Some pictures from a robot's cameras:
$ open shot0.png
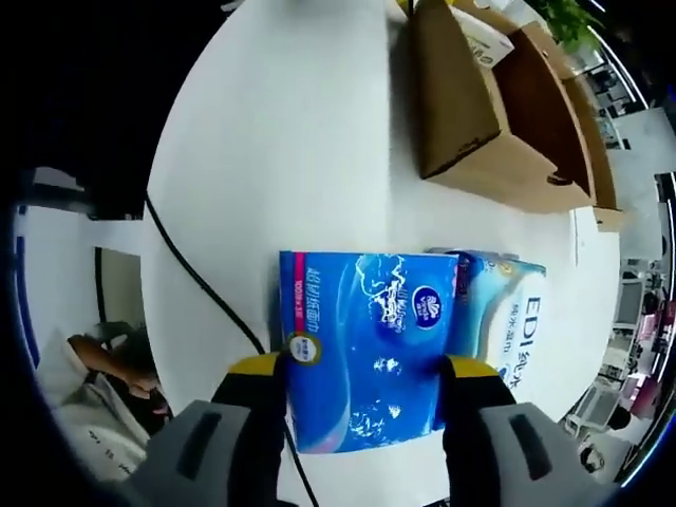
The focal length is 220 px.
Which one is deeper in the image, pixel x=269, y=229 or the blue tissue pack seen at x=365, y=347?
pixel x=269, y=229
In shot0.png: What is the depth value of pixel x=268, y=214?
5.9 inches
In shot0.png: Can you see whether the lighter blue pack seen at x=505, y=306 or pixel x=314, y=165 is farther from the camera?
pixel x=314, y=165
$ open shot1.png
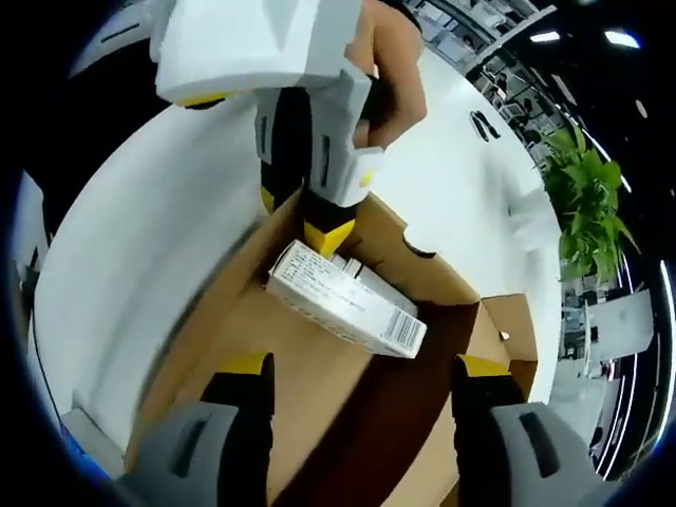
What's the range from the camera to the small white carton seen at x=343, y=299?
5.3 inches
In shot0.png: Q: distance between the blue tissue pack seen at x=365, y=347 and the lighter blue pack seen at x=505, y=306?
3.6 inches
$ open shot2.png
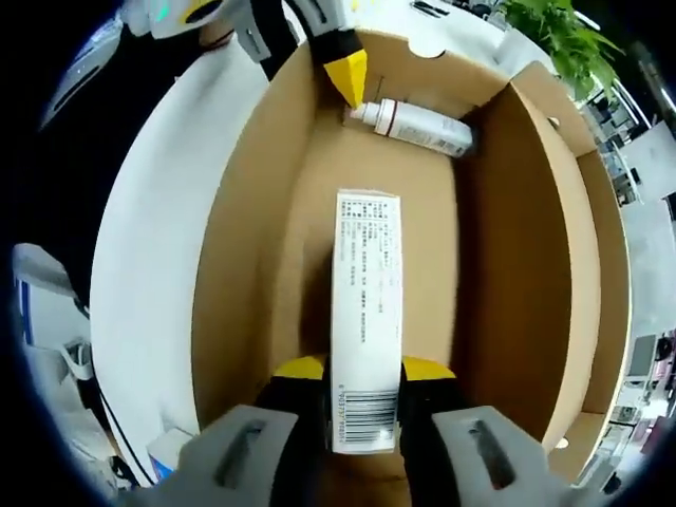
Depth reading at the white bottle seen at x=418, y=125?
6.1 inches
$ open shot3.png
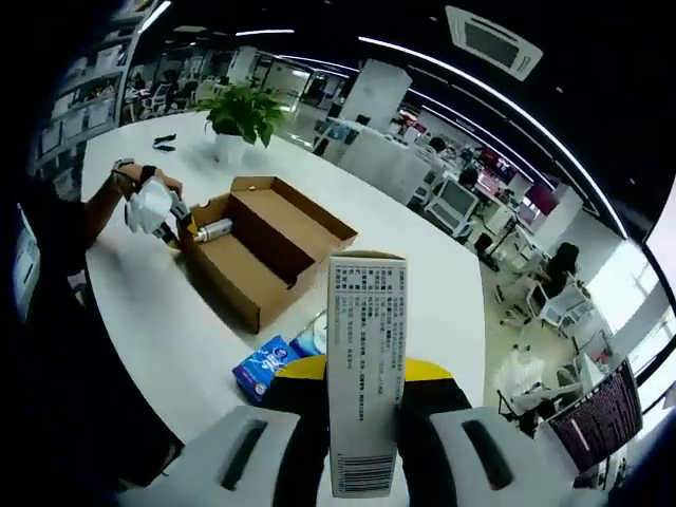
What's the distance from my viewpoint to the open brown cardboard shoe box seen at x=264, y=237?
18.1 inches
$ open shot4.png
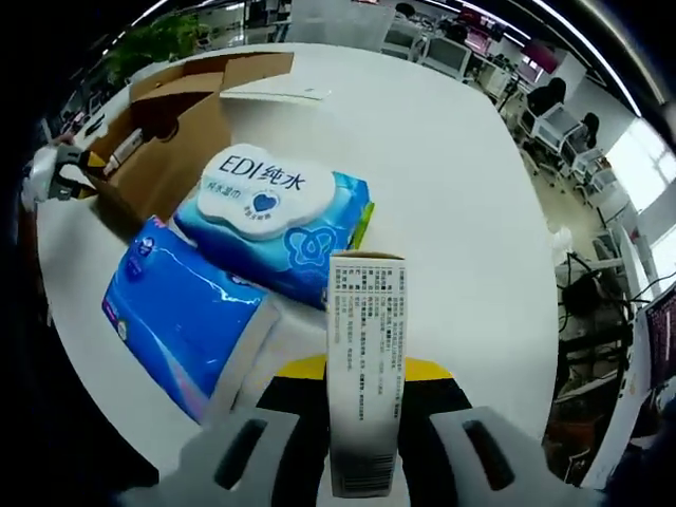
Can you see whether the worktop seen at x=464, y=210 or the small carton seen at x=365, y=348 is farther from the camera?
the worktop
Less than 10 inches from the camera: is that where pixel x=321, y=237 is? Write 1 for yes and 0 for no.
1
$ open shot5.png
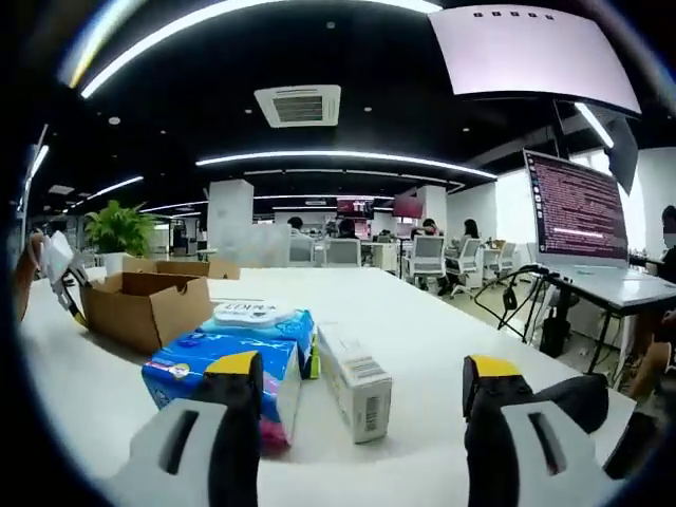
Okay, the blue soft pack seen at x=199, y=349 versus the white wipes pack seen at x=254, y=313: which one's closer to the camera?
the blue soft pack
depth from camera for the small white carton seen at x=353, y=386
4.9 inches
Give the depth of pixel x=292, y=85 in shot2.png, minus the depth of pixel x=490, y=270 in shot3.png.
-120.9 inches
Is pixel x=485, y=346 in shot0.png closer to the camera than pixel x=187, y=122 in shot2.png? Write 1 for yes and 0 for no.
1
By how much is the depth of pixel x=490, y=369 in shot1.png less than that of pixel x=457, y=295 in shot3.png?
24.2 inches
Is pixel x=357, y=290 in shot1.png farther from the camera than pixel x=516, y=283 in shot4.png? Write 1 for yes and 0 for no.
0
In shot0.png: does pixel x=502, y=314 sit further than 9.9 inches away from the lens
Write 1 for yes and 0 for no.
0
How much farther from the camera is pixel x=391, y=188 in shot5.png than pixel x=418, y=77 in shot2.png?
191.8 inches
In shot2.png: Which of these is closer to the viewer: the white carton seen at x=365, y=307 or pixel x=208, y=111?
the white carton seen at x=365, y=307
